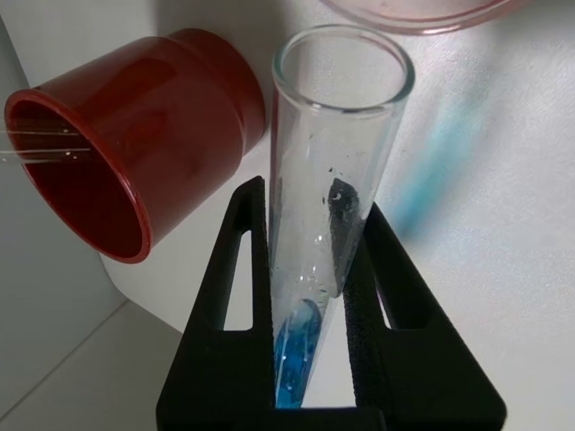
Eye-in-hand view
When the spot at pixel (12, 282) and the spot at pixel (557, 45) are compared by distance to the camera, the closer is the spot at pixel (557, 45).
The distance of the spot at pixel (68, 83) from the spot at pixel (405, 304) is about 14.3 centimeters.
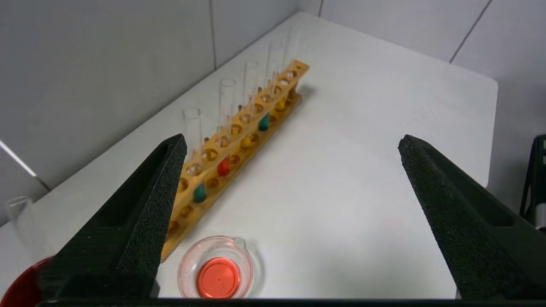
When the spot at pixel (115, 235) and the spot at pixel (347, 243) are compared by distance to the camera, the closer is the spot at pixel (115, 235).
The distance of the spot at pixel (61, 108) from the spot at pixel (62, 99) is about 1.2 centimeters.
